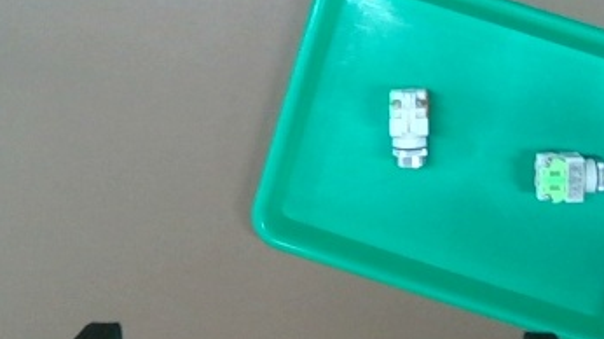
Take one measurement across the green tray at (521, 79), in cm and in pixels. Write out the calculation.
Actual span ≈ 25.0 cm
Edges: (443, 301), (534, 9)
Span in the image = sqrt((534 - 443)^2 + (301 - 9)^2) = 306 px
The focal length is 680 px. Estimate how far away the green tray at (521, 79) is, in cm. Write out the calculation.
Depth = focal length * actual span / span in the image = 680 * 25.0 / 306 = 55.6 cm
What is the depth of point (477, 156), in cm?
57.1
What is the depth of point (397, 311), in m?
0.60
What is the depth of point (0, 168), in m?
0.60
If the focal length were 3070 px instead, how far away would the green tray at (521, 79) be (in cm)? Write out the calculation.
Depth = focal length * actual span / span in the image = 3070 * 25.0 / 306 = 250.8 cm
